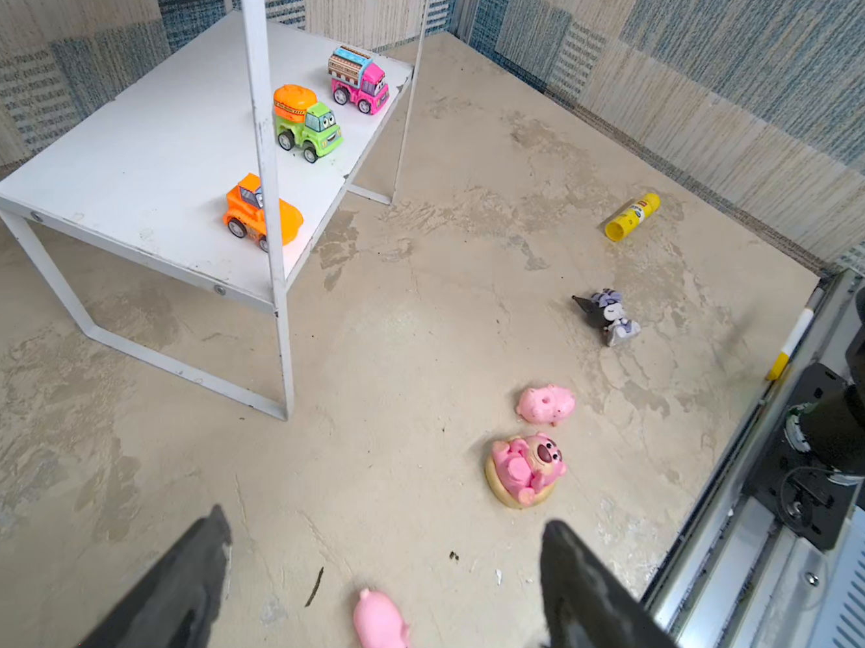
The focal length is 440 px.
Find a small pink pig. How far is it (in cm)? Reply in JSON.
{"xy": [545, 404], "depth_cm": 39.4}
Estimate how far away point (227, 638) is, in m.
0.295
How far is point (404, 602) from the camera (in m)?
0.319
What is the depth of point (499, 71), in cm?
78.5
